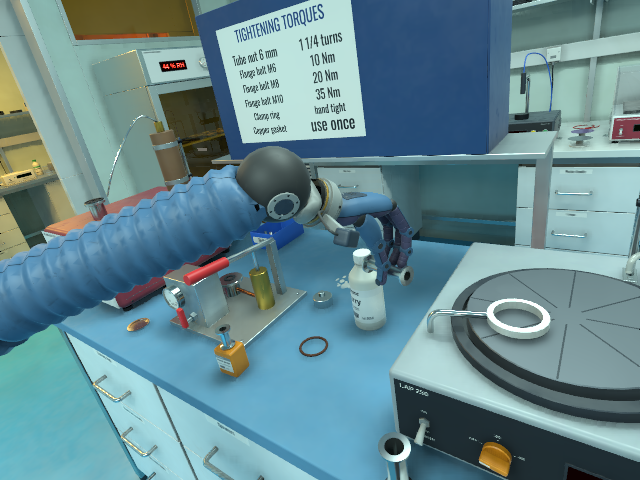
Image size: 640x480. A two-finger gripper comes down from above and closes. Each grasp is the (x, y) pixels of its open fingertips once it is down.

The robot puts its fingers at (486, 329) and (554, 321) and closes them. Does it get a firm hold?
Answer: Yes

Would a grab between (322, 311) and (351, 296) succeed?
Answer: No

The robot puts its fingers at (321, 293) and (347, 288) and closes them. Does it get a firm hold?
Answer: No

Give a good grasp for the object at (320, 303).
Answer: [[310, 304], [336, 299]]

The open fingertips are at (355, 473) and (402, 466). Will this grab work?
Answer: No

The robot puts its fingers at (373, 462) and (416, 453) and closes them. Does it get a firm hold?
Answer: Yes

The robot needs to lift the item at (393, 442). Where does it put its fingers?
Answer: [[372, 464], [420, 462]]

